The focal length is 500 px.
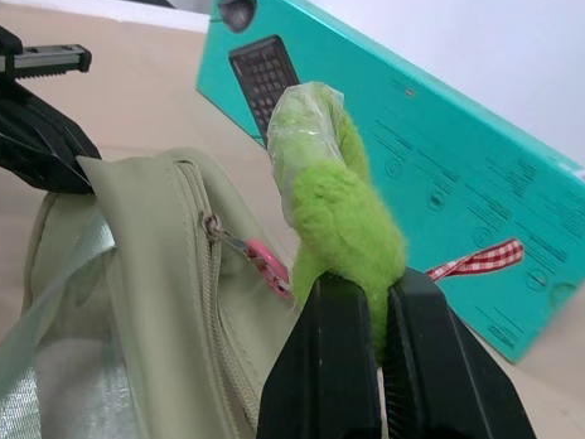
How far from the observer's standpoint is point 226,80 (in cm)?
59.6

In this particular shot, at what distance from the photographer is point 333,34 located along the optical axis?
18.58 inches

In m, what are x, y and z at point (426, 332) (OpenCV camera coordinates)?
(0.019, 0.016, 0.070)

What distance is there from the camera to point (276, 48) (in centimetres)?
52.8

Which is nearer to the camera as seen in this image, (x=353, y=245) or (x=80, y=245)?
(x=353, y=245)

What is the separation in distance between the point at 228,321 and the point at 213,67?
51.3 cm

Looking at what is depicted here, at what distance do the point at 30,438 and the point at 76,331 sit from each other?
0.041m

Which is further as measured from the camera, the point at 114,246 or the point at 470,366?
the point at 114,246

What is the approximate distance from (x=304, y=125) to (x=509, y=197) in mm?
327

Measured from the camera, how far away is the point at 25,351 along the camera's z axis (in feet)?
0.602

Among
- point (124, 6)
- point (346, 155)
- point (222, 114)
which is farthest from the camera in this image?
point (124, 6)

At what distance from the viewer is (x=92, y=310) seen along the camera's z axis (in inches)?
6.74

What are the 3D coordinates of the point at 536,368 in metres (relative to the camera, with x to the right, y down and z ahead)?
(0.207, 0.127, 0.406)

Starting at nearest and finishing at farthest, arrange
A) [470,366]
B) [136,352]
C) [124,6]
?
[470,366]
[136,352]
[124,6]

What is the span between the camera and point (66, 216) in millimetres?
221

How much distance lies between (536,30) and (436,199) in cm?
33.8

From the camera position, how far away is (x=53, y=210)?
0.741 ft

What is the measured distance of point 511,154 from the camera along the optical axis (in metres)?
0.370

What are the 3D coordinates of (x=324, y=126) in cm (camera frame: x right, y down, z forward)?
(0.6, -1.8, 9.7)

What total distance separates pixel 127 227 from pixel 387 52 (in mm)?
381

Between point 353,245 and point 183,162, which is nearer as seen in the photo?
point 353,245

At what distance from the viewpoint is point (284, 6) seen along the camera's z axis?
51.0cm

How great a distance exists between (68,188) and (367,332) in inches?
7.32
